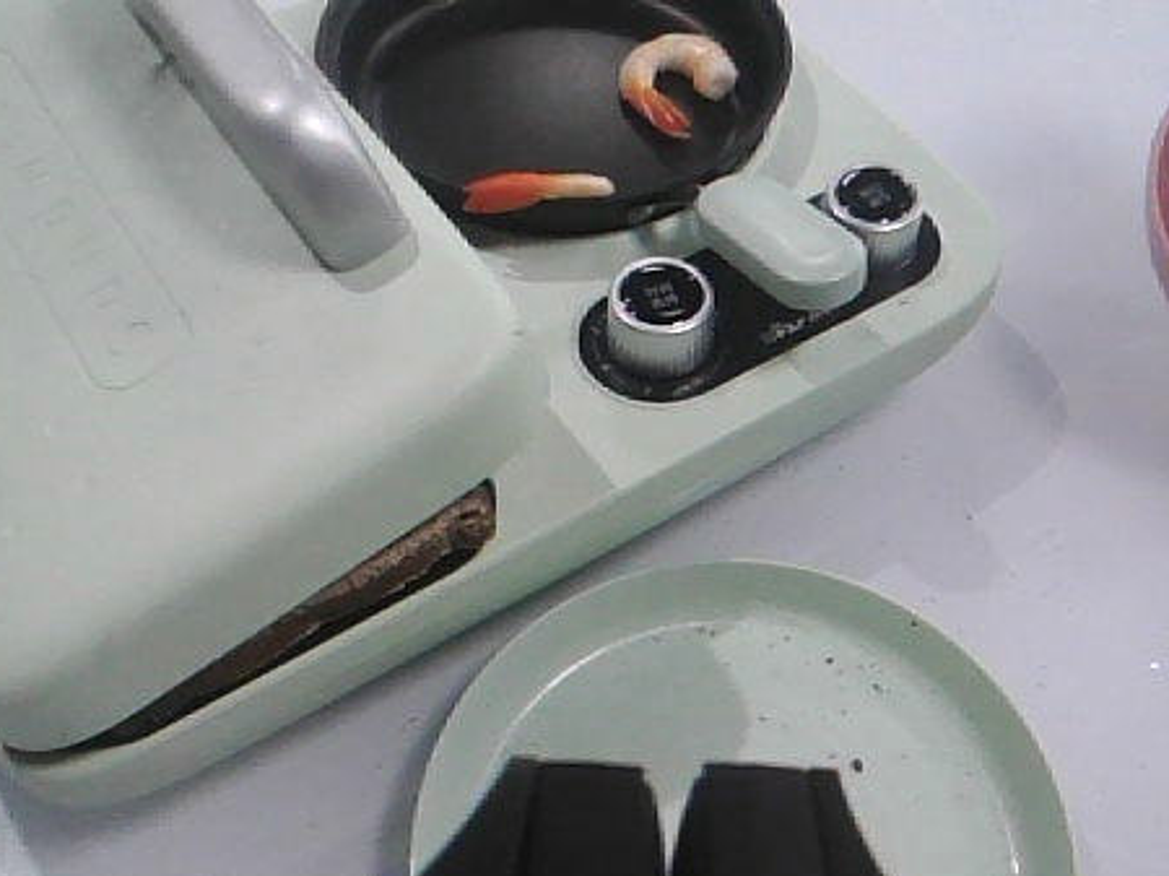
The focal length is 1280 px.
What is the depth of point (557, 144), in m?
0.457
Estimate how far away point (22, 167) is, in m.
0.350
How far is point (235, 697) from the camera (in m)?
0.331
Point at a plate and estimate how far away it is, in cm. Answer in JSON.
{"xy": [676, 669], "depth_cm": 40.2}
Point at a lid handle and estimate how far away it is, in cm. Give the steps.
Location: (253, 84)
Edge pixels: (233, 144), (320, 78)
Size in pixels = √((320 - 233)² + (144 - 78)²) = 109 px
Actual size ≈ 2.6 cm
Depth = focal length × actual size / size in pixels = 1280 × 2.6 / 109 = 30.5 cm
